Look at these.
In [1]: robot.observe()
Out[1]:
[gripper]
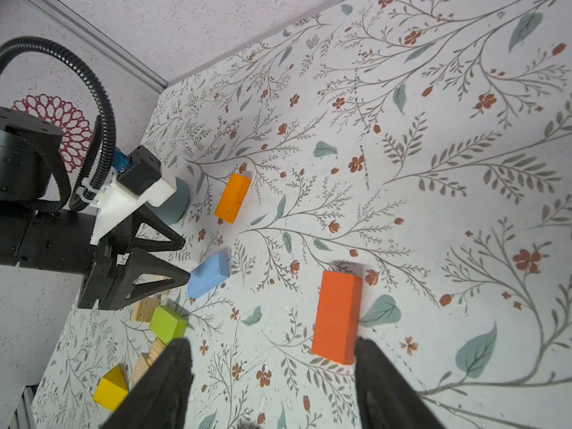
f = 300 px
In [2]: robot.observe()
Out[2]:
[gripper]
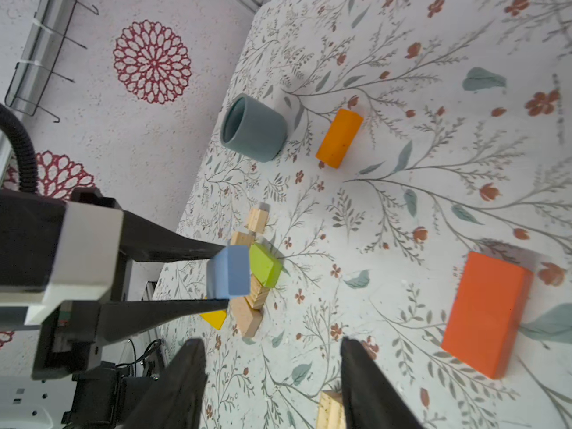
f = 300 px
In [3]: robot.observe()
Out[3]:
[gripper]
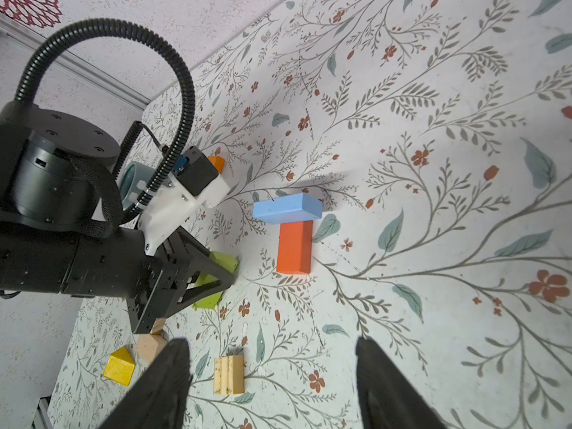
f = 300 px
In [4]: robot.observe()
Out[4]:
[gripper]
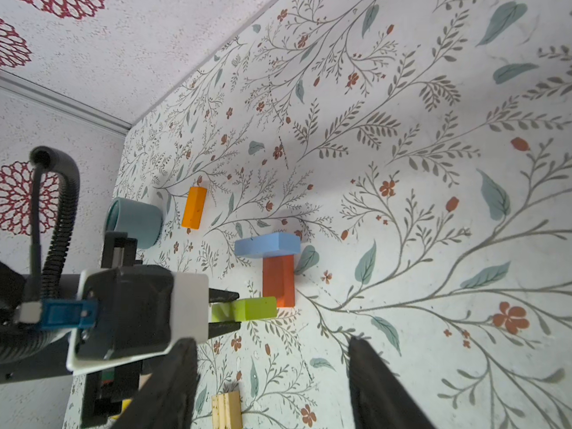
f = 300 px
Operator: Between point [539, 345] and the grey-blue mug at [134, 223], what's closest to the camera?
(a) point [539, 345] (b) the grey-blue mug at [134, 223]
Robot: (a)
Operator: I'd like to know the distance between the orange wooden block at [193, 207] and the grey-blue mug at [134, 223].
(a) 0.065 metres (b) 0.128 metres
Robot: (b)
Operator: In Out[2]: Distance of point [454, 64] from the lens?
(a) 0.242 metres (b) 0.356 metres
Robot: (a)
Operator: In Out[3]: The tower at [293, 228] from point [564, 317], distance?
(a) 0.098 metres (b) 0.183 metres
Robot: (b)
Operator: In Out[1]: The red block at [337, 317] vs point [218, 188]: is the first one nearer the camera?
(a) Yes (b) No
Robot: (a)
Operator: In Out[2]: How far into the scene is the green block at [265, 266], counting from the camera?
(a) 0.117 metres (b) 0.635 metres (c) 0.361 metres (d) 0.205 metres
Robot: (c)
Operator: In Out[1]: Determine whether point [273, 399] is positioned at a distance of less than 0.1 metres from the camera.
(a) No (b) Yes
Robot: (a)
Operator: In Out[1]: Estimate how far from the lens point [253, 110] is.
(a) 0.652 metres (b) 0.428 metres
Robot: (b)
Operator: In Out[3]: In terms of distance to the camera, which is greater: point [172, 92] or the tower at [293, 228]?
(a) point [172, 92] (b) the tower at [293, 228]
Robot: (a)
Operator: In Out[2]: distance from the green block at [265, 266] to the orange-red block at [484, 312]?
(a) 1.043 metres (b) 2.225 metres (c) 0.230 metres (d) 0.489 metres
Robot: (c)
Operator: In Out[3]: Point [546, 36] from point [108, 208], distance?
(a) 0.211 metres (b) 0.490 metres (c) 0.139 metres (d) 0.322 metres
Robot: (d)
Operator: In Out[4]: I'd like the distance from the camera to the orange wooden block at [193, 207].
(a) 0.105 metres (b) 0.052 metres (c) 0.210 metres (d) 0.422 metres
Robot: (d)
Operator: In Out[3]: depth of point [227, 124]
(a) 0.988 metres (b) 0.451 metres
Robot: (b)
